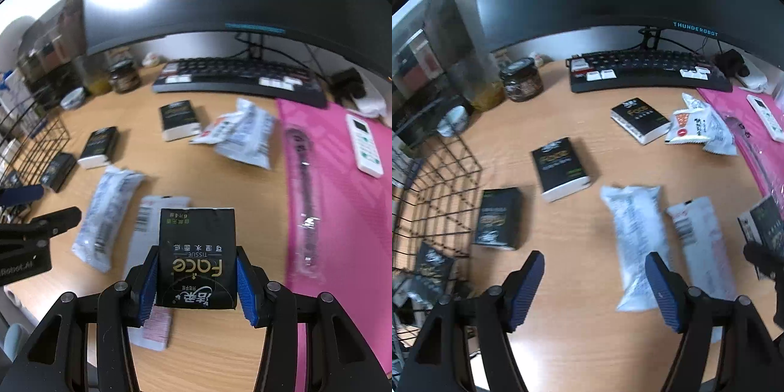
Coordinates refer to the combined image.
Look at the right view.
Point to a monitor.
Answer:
(625, 17)

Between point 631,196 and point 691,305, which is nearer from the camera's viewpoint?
point 691,305

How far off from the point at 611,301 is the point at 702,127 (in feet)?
0.70

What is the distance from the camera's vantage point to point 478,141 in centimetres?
25.4

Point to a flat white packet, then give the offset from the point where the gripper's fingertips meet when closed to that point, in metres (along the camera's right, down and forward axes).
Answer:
[700,241], offset (0.101, 0.000, 0.016)

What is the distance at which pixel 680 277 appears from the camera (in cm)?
7.9

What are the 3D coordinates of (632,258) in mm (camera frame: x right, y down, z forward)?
(35, 49, 137)

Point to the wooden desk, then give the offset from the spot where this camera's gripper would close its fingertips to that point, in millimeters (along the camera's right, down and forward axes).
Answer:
[572,120], offset (-26, -145, 112)

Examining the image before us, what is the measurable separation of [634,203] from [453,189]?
24.7cm

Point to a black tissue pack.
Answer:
[431, 271]

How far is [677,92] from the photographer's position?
0.25m

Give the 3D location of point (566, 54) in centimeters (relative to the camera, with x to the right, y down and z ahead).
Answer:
(-5.3, -33.5, 34.4)

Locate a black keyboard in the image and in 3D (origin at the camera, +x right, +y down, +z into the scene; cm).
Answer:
(643, 69), at (9.1, -21.2, 24.7)

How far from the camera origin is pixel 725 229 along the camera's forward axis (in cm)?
15.4

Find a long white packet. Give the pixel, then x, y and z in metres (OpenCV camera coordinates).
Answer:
(633, 241), at (0.036, 0.036, 0.141)

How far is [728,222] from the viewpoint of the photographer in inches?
6.16

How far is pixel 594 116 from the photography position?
0.24 metres

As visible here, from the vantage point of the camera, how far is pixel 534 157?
0.19 m

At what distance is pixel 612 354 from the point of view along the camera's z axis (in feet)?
0.39

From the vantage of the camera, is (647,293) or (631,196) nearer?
(647,293)

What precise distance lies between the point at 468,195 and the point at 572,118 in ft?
0.57

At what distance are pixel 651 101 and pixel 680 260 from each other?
22.5 cm

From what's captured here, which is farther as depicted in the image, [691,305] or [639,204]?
[639,204]
